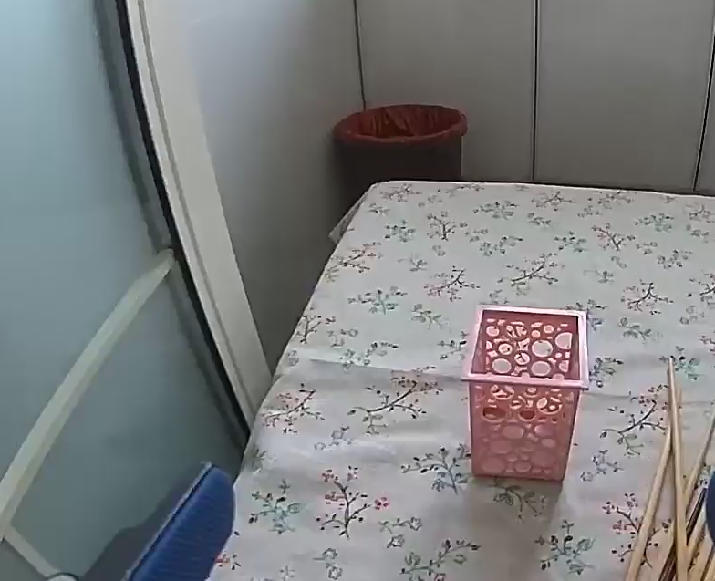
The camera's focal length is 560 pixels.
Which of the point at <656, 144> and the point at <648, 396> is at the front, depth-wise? The point at <648, 396>
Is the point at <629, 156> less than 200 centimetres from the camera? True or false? True
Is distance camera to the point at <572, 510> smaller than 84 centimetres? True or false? True
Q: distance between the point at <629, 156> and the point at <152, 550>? ~131.1 centimetres
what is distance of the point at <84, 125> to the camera ~34.0 centimetres
